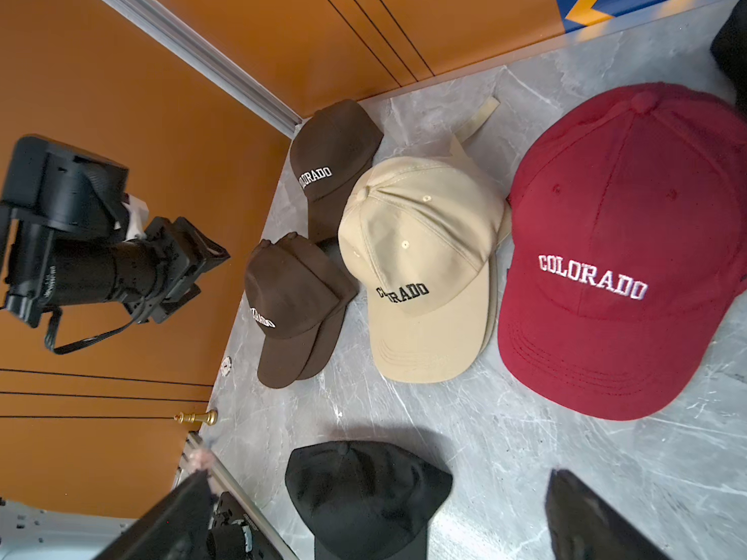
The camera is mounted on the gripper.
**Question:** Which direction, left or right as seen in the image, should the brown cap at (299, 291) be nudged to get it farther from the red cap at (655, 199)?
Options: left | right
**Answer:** left

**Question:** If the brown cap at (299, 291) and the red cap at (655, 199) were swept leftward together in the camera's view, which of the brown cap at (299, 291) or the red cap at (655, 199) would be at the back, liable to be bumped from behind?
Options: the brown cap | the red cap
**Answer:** the red cap

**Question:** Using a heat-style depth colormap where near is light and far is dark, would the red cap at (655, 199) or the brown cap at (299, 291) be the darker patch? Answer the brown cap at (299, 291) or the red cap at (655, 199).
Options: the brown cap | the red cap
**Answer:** the brown cap

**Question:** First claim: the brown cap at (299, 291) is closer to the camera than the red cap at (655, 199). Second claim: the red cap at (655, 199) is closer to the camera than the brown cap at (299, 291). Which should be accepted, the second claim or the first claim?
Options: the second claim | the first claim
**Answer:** the second claim

